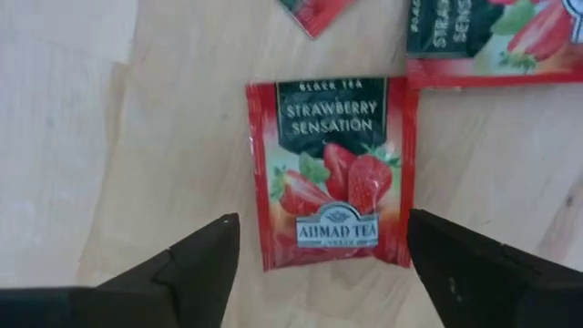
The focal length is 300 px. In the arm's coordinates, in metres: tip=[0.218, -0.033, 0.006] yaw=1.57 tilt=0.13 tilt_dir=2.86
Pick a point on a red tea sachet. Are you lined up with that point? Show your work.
Red tea sachet: at (334, 124)
Where the gripper would land: (319, 211)
Error right in the picture ≈ 0.006 m
Error up in the picture ≈ 0.034 m
Picture right, in the arm's axes = (cos(yaw), sin(yaw)) = (cos(1.57), sin(1.57)) = (0.001, 1.000)
Picture up, in the arm's axes = (-sin(yaw), cos(yaw)) = (-1.000, 0.001)
Move = error right * picture right + error up * picture up = 0.006 * (0.001, 1.000) + 0.034 * (-1.000, 0.001) = (-0.034, 0.006) m
New position = tip + move = (0.218, -0.033) + (-0.034, 0.006) = (0.184, -0.027) m
Distance to move = sqrt((-0.034)^2 + 0.006^2) = 0.035 m
Lined up (within 0.02 m)? 0.035 >= 0.02, so no
